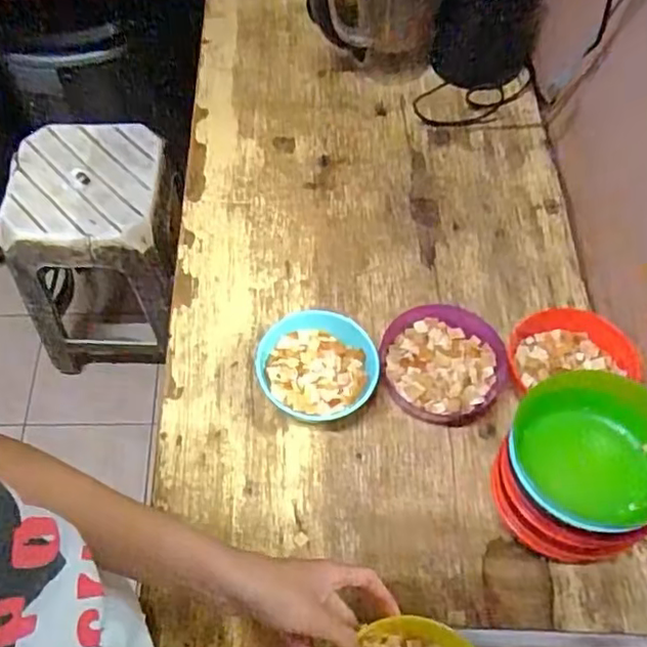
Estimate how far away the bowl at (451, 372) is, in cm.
62.7
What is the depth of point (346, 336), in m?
0.587
